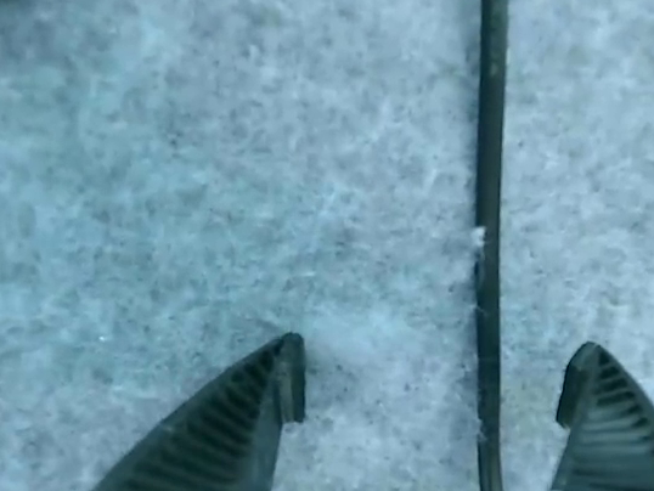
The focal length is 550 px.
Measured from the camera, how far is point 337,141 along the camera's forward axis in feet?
0.379

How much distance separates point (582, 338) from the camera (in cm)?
12.0

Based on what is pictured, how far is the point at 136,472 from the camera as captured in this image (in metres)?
0.085

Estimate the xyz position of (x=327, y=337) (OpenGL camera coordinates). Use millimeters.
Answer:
(0, -20, -120)

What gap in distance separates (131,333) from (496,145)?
0.088m

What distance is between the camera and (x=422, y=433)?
123mm

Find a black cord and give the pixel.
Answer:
(490, 131)

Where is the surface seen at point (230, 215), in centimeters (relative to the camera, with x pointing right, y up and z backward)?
(-2.1, 0.6, -11.8)

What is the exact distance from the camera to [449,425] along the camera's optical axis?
0.123m

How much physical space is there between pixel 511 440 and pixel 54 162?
0.116m

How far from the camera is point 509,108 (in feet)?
0.376

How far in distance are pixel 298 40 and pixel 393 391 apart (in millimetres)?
78

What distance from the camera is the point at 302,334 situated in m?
0.120

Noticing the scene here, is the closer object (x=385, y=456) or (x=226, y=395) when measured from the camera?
(x=226, y=395)

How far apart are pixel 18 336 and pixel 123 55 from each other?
0.063 meters

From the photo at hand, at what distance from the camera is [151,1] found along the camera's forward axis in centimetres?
11.3
